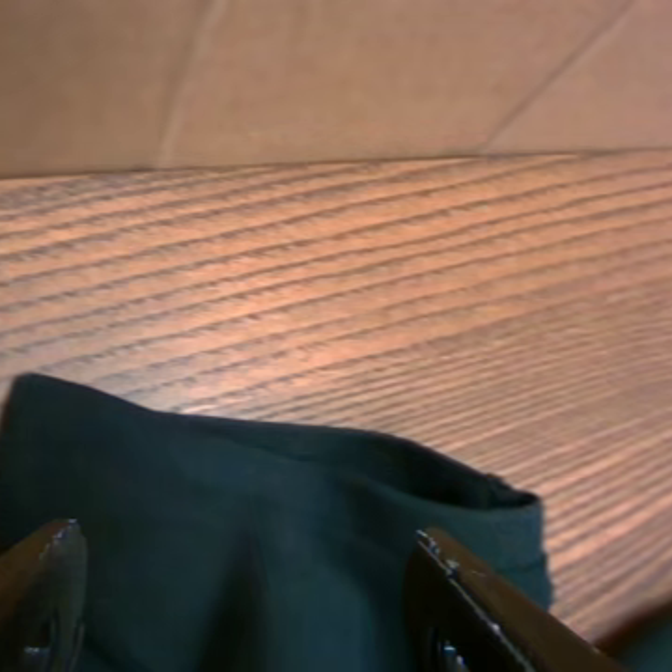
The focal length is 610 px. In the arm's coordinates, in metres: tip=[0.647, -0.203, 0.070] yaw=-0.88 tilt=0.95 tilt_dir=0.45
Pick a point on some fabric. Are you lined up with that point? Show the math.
Fabric: at (251, 519)
Going straight down, the gripper lands at: (157, 582)
Offset right in the picture ≈ 0.024 m
Offset up in the picture ≈ 0.016 m
Picture right, in the arm's axes = (cos(yaw), sin(yaw)) = (cos(-0.88), sin(-0.88)) = (0.637, -0.771)
Picture up, in the arm's axes = (-sin(yaw), cos(yaw)) = (0.771, 0.637)
Move = offset right · picture right + offset up · picture up = 0.024 · (0.637, -0.771) + 0.016 · (0.771, 0.637) = (0.028, -0.008) m
Goal = tip + move = (0.647, -0.203) + (0.028, -0.008) = (0.675, -0.211) m
Length of the move = √(0.028² + (-0.008)²) = 0.029 m
Lined up (within 0.02 m)? 0.029 ≥ 0.02, so no
